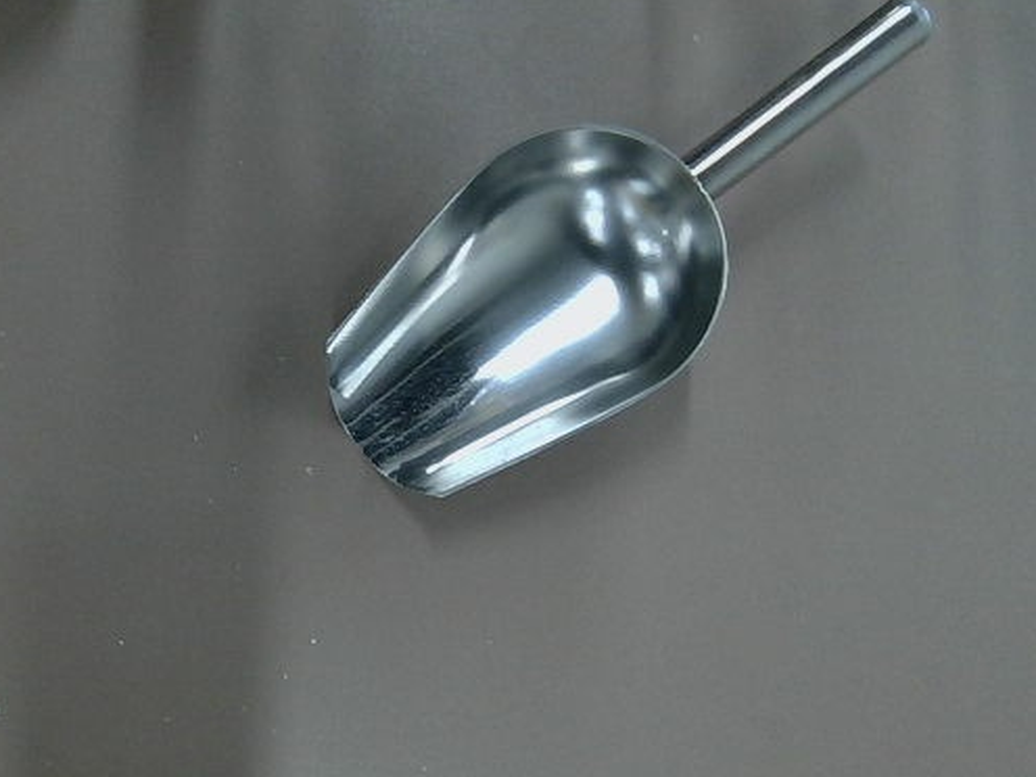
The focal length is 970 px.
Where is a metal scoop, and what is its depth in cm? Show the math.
Location: (560, 289)
Opposite edges: (590, 128), (698, 344)
Size in the image = sqrt((698 - 590)^2 + (344 - 128)^2) = 241 px
Real size: about 8.6 cm
Depth = focal length * real size / size in the image = 970 * 8.6 / 241 = 34.6 cm
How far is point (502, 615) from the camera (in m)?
0.361
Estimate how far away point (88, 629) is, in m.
0.357
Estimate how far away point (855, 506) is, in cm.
36.6
